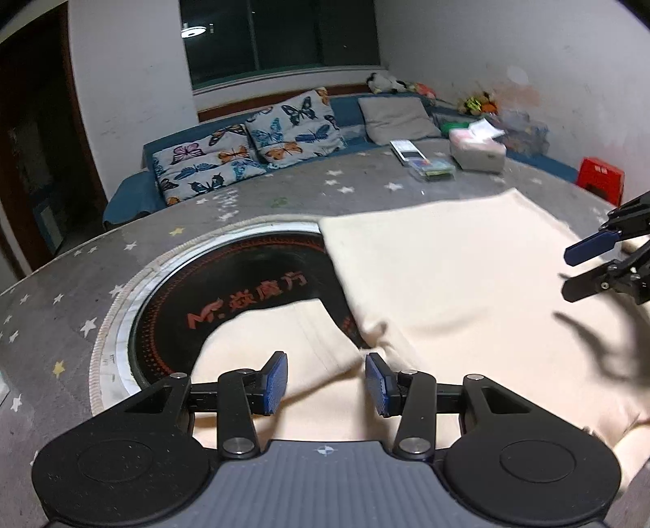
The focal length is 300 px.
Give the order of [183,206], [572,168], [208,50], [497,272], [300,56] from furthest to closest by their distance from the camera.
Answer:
[300,56]
[208,50]
[572,168]
[183,206]
[497,272]

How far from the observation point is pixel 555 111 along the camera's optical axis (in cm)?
135.1

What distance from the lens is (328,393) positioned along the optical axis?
0.562 ft

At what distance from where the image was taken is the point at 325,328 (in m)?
0.198

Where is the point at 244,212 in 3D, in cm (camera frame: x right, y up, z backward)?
(-11.5, 10.2, -40.1)

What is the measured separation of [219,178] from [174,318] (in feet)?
4.894

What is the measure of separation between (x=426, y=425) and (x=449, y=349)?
0.126 metres

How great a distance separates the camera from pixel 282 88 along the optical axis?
213.7 cm

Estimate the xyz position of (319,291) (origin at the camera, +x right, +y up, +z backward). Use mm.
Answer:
(-6, -5, -256)

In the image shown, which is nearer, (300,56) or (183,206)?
(183,206)

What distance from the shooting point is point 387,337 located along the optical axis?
185 mm

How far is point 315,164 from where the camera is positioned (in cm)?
55.1

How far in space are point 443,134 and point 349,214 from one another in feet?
6.913

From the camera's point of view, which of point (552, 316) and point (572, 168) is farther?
point (572, 168)

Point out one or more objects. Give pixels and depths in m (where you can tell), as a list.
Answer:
- tissue box [479, 152]: 0.433 m
- dark round inset [243, 284]: 0.275 m
- red stool [601, 178]
- blue sofa [134, 195]: 1.134 m

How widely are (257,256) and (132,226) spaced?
0.308 m

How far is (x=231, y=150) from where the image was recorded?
5.360ft

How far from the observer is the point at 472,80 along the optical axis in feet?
6.022
